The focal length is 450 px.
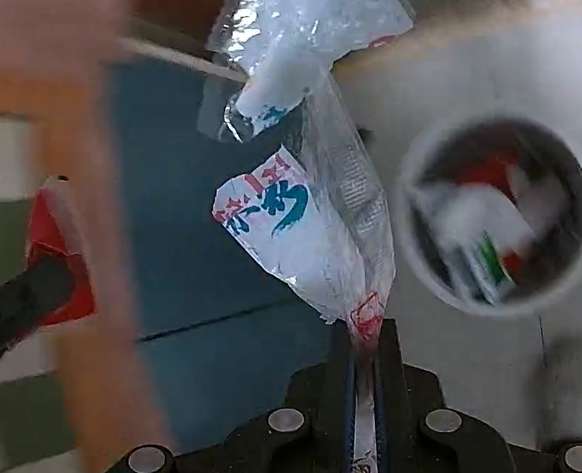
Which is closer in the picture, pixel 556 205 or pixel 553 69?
pixel 556 205

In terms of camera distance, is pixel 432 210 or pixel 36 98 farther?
pixel 432 210

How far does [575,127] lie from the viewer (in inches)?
24.46

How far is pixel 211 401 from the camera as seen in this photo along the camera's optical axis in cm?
52.9

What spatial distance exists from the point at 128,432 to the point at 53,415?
8.4cm

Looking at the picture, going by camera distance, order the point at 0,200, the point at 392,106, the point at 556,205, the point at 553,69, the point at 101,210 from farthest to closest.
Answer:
the point at 392,106 → the point at 553,69 → the point at 556,205 → the point at 101,210 → the point at 0,200

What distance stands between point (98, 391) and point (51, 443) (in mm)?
73

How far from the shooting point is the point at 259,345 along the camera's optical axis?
0.630 m

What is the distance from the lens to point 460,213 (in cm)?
52.5

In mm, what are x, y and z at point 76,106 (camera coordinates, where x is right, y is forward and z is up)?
(-217, 399, 125)

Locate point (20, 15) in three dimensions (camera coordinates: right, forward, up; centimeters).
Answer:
(-26.8, 33.4, 20.1)

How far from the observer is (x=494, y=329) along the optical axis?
28.05 inches

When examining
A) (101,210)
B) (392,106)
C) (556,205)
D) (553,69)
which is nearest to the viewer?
(101,210)

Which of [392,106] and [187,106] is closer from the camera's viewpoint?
[187,106]

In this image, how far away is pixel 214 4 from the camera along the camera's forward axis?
651mm

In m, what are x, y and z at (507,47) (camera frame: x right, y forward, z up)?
(0.374, 0.681, 0.338)

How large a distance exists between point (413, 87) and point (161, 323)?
60.5 centimetres

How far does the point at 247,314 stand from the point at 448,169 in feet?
1.119

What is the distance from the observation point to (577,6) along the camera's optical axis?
0.596 m

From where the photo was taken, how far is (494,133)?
0.511 meters

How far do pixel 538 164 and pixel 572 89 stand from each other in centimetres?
22.7

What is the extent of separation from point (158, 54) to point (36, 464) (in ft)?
1.670

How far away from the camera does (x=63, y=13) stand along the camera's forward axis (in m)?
0.360
